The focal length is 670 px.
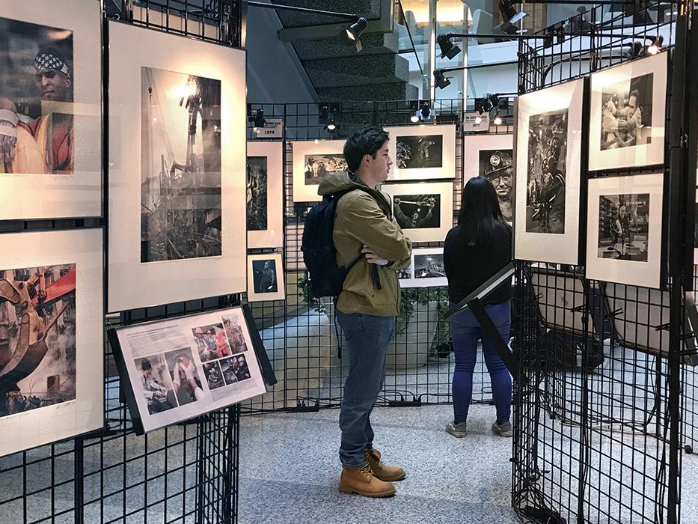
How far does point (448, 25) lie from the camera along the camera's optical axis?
24.3ft

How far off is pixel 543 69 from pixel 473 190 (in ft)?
3.59

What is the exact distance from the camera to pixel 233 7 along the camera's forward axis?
7.53ft

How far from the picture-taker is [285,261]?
4.77 m

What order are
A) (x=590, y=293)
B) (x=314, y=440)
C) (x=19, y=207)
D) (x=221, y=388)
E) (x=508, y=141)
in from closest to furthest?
(x=19, y=207) < (x=221, y=388) < (x=590, y=293) < (x=314, y=440) < (x=508, y=141)

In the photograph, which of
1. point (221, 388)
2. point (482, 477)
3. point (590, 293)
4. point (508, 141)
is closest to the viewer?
point (221, 388)

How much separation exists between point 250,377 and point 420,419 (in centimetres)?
243

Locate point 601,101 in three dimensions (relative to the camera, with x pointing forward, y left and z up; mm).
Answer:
(2423, -922, 587)

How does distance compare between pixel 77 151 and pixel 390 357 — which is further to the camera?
pixel 390 357

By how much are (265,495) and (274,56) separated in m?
5.57

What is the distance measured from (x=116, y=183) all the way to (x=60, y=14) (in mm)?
453

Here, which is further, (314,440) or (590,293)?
(314,440)

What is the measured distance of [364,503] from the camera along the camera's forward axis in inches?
124

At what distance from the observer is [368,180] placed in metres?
3.23

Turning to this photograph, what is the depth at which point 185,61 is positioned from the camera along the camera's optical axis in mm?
2060

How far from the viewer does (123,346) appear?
1.94 metres

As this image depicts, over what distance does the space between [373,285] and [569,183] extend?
978 mm

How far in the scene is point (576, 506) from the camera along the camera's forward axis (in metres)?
3.05

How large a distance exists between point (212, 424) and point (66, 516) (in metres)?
0.94

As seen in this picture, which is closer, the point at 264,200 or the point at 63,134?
the point at 63,134

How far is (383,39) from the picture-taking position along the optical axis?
21.8 ft

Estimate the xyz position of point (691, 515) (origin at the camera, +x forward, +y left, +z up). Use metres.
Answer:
(2.95, -1.53, -1.13)

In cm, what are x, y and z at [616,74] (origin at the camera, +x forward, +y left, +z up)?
(233, -94, 66)
